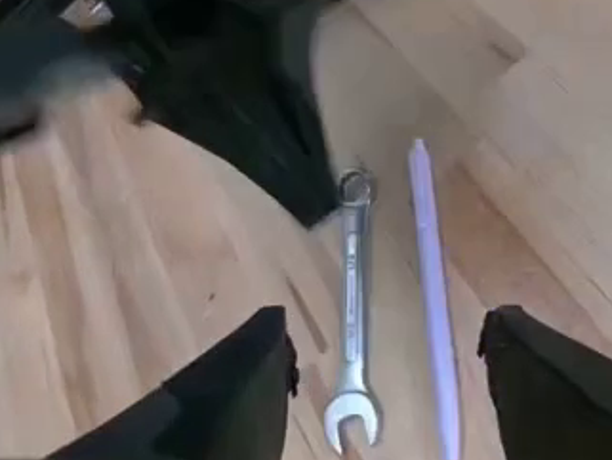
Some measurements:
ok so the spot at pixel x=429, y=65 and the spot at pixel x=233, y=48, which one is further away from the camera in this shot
The spot at pixel x=429, y=65

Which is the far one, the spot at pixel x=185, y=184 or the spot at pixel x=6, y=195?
The spot at pixel x=6, y=195

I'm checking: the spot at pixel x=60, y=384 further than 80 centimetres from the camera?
No

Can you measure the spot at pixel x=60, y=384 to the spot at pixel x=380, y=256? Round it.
21 centimetres

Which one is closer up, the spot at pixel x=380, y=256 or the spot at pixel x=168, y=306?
The spot at pixel x=380, y=256

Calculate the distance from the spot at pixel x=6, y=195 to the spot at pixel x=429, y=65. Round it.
33 centimetres

